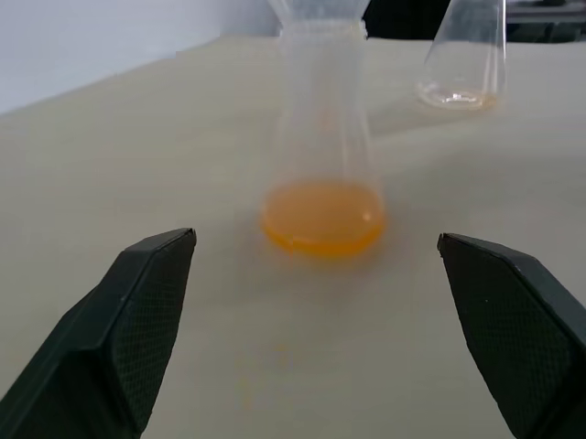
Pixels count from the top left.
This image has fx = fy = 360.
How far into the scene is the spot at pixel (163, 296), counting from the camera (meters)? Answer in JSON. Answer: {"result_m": 0.075}
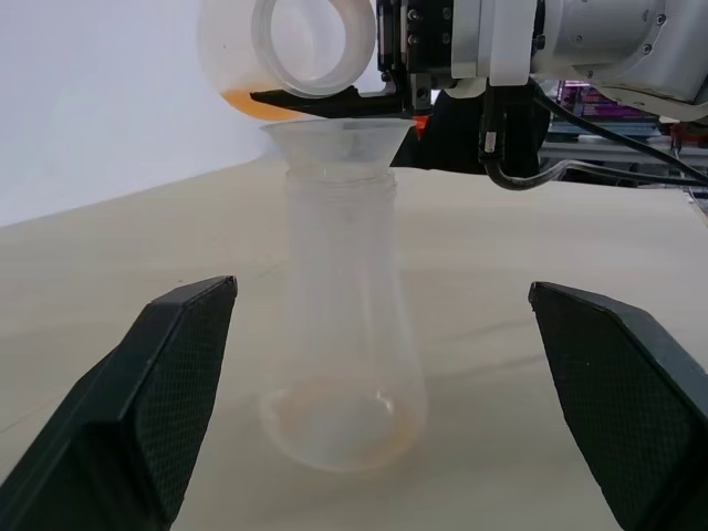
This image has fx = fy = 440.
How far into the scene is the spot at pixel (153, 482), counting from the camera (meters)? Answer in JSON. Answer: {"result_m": 0.063}
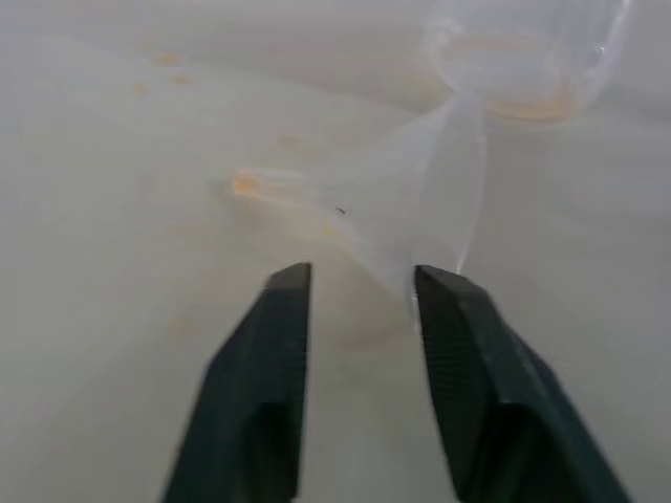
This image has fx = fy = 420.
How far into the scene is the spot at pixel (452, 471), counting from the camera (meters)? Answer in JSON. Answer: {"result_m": 0.074}
